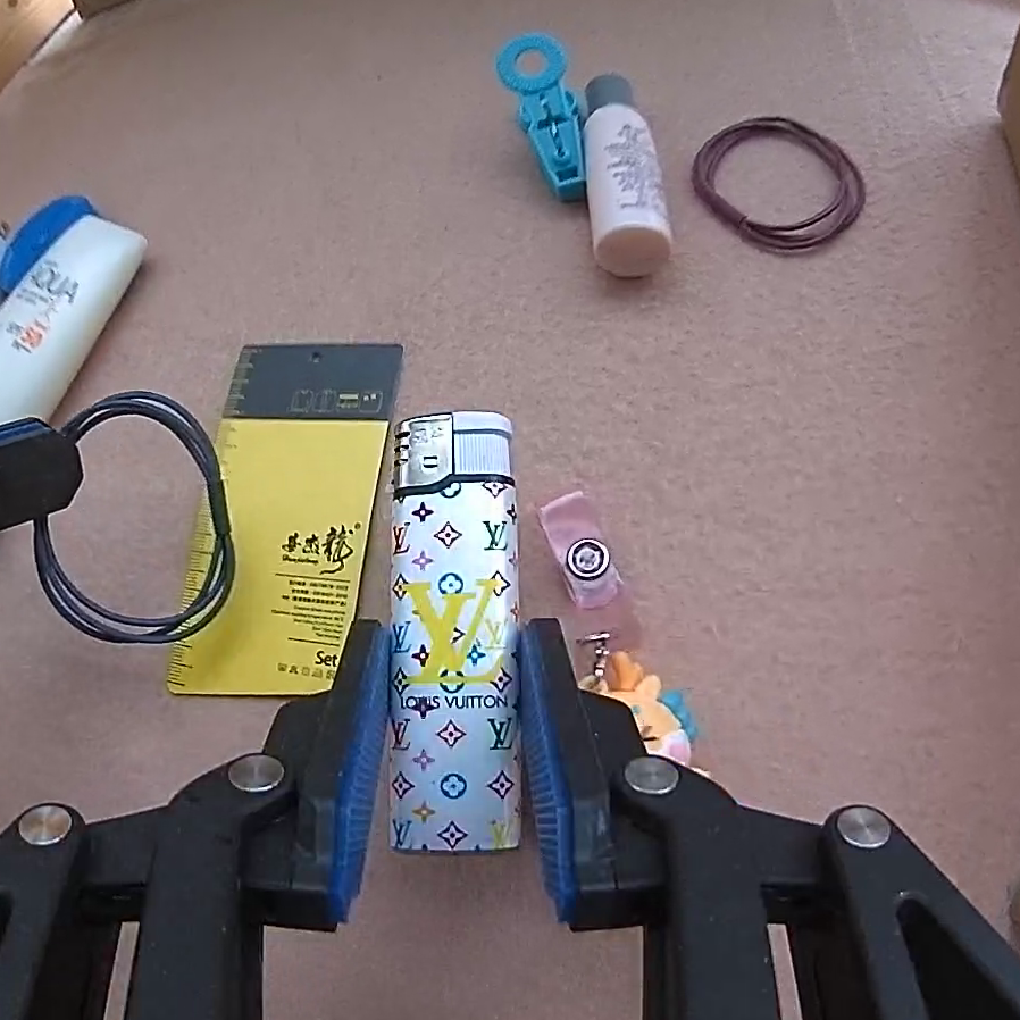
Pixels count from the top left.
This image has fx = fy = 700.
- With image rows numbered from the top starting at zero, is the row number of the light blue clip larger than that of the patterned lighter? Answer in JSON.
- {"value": "no"}
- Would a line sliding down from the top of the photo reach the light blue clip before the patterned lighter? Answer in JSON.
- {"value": "yes"}
